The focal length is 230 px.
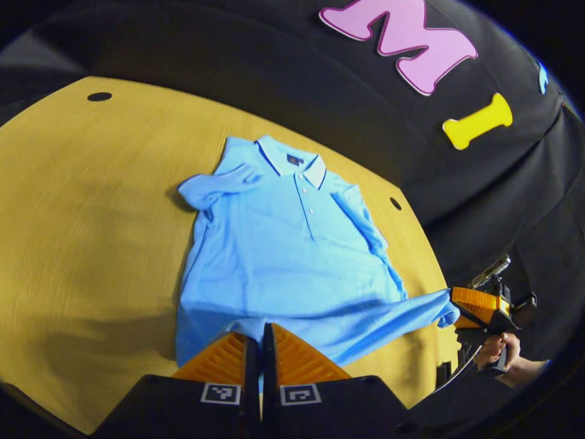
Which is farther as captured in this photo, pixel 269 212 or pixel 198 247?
pixel 269 212

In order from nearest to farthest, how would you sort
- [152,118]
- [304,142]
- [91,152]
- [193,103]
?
1. [91,152]
2. [152,118]
3. [193,103]
4. [304,142]

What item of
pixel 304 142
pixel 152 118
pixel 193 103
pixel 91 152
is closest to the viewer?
pixel 91 152

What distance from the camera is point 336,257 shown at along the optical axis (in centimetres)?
32.0

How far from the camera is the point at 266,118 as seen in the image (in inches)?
19.36

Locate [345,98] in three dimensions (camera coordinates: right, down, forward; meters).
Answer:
(0.128, -0.306, 0.432)

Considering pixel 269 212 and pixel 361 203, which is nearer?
pixel 269 212

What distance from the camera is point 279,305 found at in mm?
218

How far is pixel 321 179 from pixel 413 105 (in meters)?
0.33

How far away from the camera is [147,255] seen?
176mm

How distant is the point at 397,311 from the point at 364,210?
0.28 meters

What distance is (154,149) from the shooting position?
264 millimetres

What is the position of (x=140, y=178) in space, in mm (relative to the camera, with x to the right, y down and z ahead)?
(-180, -59, 224)

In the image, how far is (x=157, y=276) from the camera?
0.555 feet

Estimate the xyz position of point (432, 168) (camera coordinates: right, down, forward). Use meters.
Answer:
(0.481, -0.196, 0.650)

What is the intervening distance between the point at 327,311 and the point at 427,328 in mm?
264

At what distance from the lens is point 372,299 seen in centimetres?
29.9

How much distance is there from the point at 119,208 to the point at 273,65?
39.8 centimetres

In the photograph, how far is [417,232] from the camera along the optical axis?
0.63m

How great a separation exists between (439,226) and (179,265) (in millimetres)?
933

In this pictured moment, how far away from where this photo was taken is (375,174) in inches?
27.74

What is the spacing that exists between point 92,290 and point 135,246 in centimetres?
6.6

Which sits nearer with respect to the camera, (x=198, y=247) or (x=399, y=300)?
(x=198, y=247)
